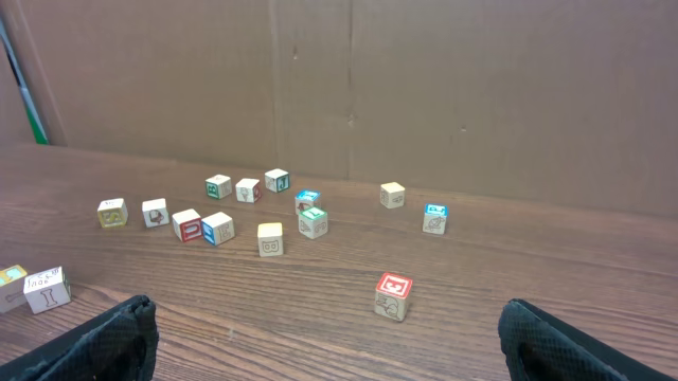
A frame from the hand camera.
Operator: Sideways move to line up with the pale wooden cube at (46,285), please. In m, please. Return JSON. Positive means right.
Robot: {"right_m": -0.290}
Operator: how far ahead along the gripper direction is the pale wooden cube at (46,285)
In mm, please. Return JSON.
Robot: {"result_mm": 194}
